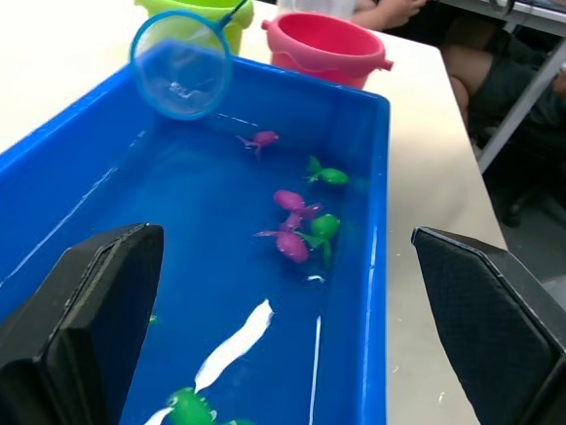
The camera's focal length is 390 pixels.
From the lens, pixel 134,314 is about 7.4 centimetres away.
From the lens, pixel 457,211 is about 36.3 centimetres away.
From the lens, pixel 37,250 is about 20.5 centimetres away.
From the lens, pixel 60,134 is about 20.7 centimetres away.
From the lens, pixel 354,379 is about 14.8 centimetres away.
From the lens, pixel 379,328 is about 16.1 centimetres away.
